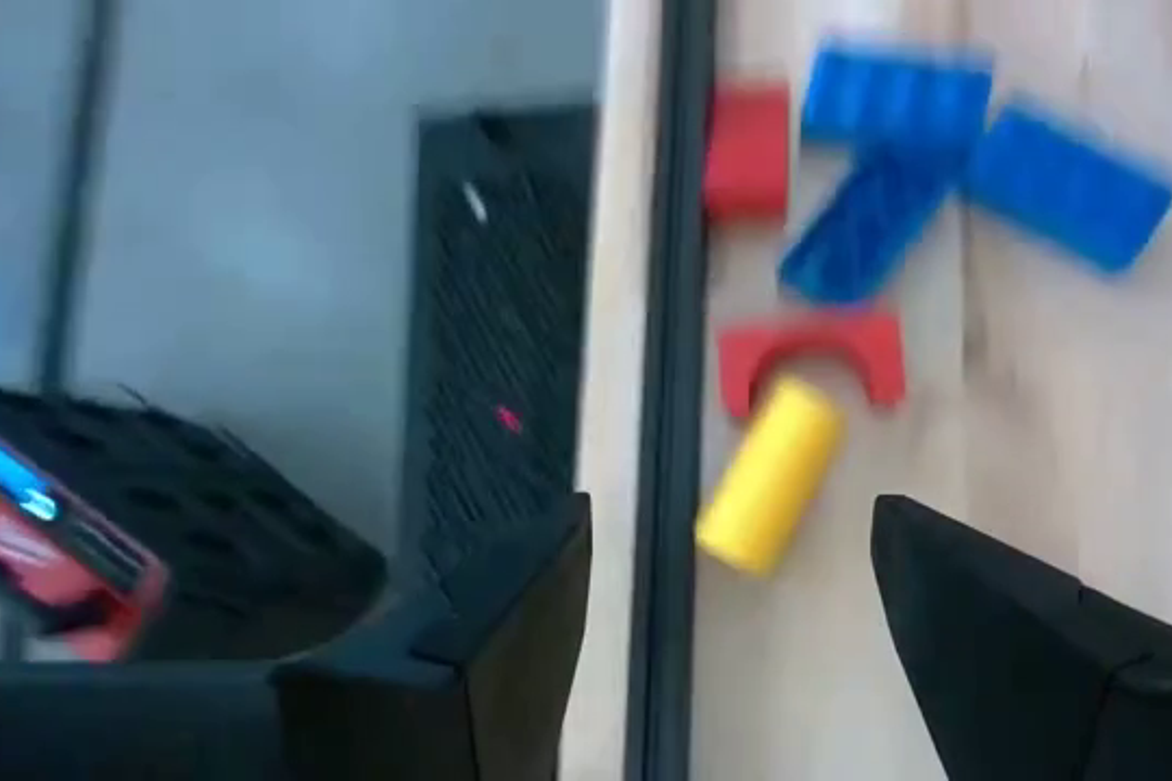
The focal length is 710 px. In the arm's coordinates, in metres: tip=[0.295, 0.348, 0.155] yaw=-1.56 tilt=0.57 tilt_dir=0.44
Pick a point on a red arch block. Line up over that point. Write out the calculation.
Red arch block: at (858, 335)
Spot straight below the gripper: (799, 515)
Error right in the image: about 0.021 m
Error up in the image: about 0.058 m
Image right, in the arm's axes = (cos(yaw), sin(yaw)) = (cos(-1.56), sin(-1.56)) = (0.011, -1.000)
Image up, in the arm's axes = (-sin(yaw), cos(yaw)) = (1.000, 0.011)
Move = error right * image right + error up * image up = 0.021 * (0.011, -1.000) + 0.058 * (1.000, 0.011) = (0.058, -0.020) m
Target = tip + move = (0.295, 0.348) + (0.058, -0.020) = (0.353, 0.328) m
Length of the move = sqrt(0.058^2 + (-0.020)^2) = 0.061 m
Lined up to begin with (within 0.02 m)? 0.061 >= 0.02, so no
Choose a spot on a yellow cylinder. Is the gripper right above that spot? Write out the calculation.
Yellow cylinder: at (780, 465)
Spot straight below the gripper: (799, 515)
Error right in the image: about -0.006 m
Error up in the image: about 0.016 m
Image right, in the arm's axes = (cos(yaw), sin(yaw)) = (cos(-1.56), sin(-1.56)) = (0.011, -1.000)
Image up, in the arm's axes = (-sin(yaw), cos(yaw)) = (1.000, 0.011)
Move = error right * image right + error up * image up = -0.006 * (0.011, -1.000) + 0.016 * (1.000, 0.011) = (0.016, 0.006) m
Target = tip + move = (0.295, 0.348) + (0.016, 0.006) = (0.311, 0.354) m
Length of the move = sqrt(0.016^2 + 0.006^2) = 0.017 m
Lined up (within 0.02 m)? 0.017 < 0.02, so yes
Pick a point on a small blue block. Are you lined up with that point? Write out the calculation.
Small blue block: at (1088, 196)
Spot straight below the gripper: (799, 515)
Error right in the image: about 0.099 m
Error up in the image: about 0.106 m
Image right, in the arm's axes = (cos(yaw), sin(yaw)) = (cos(-1.56), sin(-1.56)) = (0.011, -1.000)
Image up, in the arm's axes = (-sin(yaw), cos(yaw)) = (1.000, 0.011)
Move = error right * image right + error up * image up = 0.099 * (0.011, -1.000) + 0.106 * (1.000, 0.011) = (0.107, -0.098) m
Target = tip + move = (0.295, 0.348) + (0.107, -0.098) = (0.402, 0.250) m
Length of the move = sqrt(0.107^2 + (-0.098)^2) = 0.145 m
Lined up (within 0.02 m)? 0.145 >= 0.02, so no
